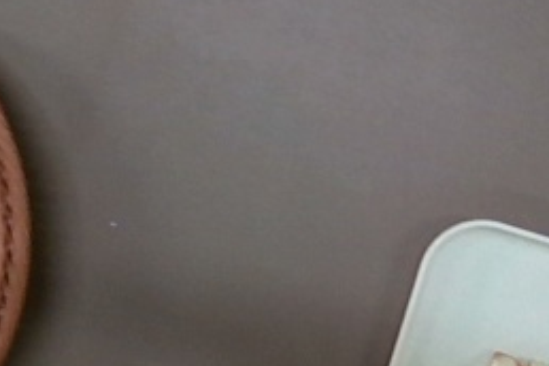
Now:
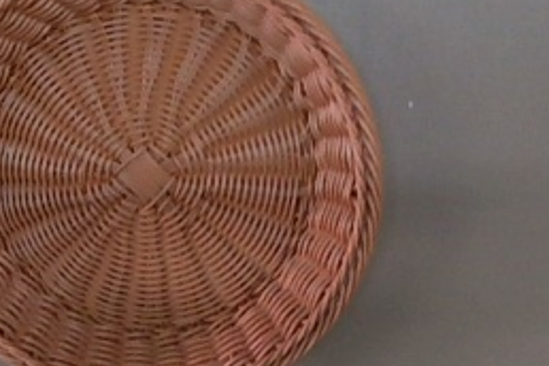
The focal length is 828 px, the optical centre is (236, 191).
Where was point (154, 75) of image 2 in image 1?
out of view
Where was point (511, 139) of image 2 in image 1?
[215, 293]
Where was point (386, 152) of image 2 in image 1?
[76, 270]
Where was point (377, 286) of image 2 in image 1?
out of view
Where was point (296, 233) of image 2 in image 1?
out of view
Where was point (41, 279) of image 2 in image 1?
out of view
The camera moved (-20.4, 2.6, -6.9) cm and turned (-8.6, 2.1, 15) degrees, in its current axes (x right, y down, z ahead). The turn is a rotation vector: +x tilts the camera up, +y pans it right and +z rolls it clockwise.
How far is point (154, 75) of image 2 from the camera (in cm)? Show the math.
Match in image 1: out of view, so can't triangulate
Estimated depth ≈ 53.4 cm
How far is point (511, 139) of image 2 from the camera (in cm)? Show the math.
Match in image 1: (215, 293)
Lens distortion: small
Corrected for the turn = (215, 293) rotated by (8.6, -2.1, -15) degrees = (196, 176)
Shift in x = 196 - 511 = -315 px
Pixels from centre = 196 - 236 = -40 px
Depth = (focal length * move right - pixels from centre * move ahead) / shift = (828 * (-20.4) - (-40) * (-6.9)) / (-315) = (-16891.2 - 276) / (-315) = -17167.2 / (-315) = 54.5 cm
